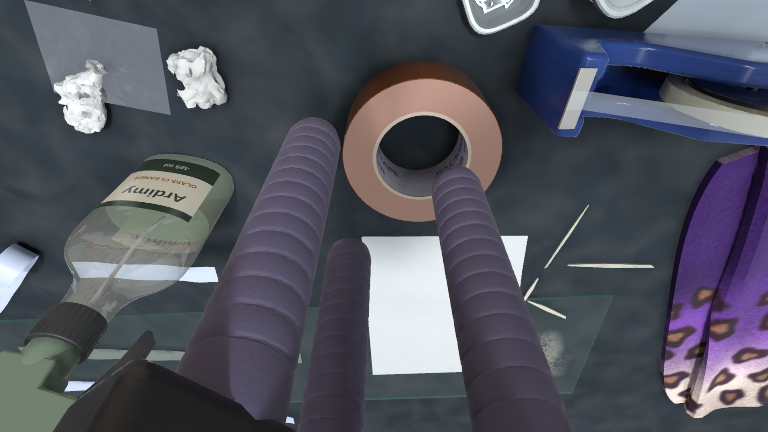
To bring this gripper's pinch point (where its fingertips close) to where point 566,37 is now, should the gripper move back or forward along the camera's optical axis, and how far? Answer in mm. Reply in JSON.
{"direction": "forward", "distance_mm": 124}

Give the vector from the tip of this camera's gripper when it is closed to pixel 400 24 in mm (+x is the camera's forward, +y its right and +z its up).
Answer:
(163, 17, 141)

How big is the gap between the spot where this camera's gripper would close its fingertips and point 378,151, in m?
0.217

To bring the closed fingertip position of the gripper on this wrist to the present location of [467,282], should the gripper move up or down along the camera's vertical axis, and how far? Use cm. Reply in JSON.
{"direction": "down", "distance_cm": 2.5}

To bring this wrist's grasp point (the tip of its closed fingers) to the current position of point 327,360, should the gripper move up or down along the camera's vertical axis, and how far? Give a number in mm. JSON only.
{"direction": "down", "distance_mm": 49}

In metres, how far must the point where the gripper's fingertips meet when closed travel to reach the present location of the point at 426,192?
0.211

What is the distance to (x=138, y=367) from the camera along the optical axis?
4.1 centimetres

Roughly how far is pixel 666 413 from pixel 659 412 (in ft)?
0.046

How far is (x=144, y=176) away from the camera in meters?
0.332

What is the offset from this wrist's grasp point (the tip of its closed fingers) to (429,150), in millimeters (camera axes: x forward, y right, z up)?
(228, 47, 53)

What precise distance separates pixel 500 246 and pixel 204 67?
0.984 ft

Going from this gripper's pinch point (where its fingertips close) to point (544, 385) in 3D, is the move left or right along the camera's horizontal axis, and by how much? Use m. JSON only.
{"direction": "right", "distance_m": 0.032}

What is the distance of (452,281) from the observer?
0.093 m

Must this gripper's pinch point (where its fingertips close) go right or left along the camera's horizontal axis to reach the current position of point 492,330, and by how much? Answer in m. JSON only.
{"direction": "right", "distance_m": 0.025}

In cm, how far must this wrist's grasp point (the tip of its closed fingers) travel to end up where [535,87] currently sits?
21.6

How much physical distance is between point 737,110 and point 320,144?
26.9cm

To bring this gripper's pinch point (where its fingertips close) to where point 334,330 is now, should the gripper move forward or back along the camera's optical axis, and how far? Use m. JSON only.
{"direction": "back", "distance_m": 0.027}

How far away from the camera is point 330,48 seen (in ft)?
1.030

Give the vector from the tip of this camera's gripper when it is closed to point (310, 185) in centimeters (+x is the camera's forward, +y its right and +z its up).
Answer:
(-5.1, -1.4, -0.3)

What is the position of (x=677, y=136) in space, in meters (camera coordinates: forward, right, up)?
(0.360, 0.274, 0.074)
